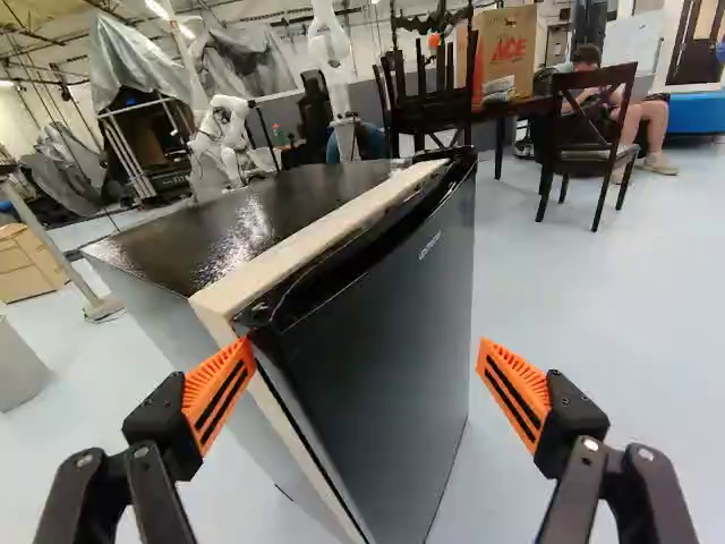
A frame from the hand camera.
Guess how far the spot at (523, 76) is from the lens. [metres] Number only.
2.164

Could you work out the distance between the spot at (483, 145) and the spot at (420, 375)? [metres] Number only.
4.064

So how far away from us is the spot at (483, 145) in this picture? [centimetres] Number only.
364.9

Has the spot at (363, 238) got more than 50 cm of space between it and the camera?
No

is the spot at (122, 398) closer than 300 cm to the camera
Yes

